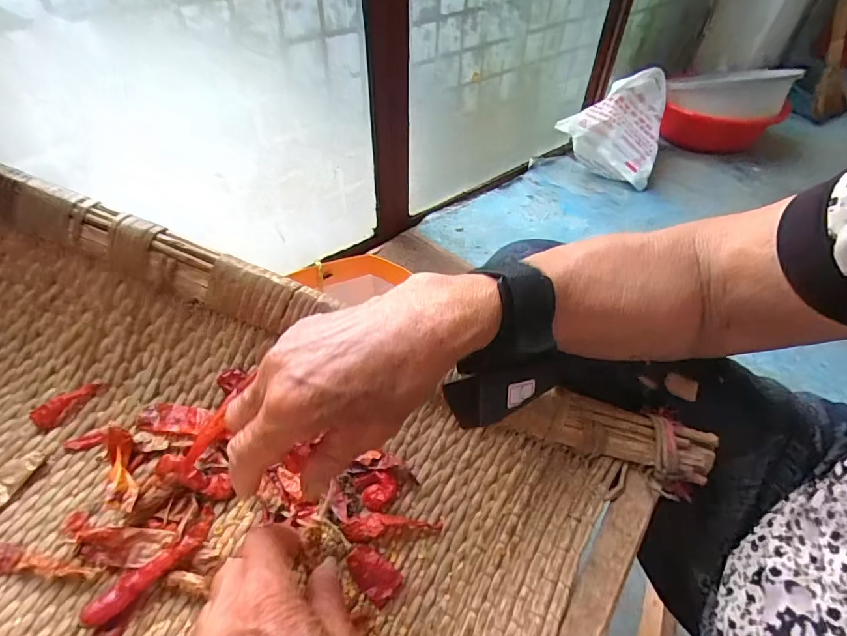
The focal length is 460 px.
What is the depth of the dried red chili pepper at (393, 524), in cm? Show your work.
Edge pixels: (341, 530), (441, 518)
True size ≈ 6.5 cm
Size in the image = sqrt((441 - 341)^2 + (530 - 518)^2) = 101 px
Distance = focal length * true size / size in the image = 460 * 6.5 / 101 = 29.6 cm
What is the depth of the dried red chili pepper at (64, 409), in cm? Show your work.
Edge pixels: (34, 425), (104, 383)
True size ≈ 6.4 cm
Size in the image = sqrt((104 - 34)^2 + (425 - 383)^2) = 82 px
Distance = focal length * true size / size in the image = 460 * 6.4 / 82 = 35.9 cm
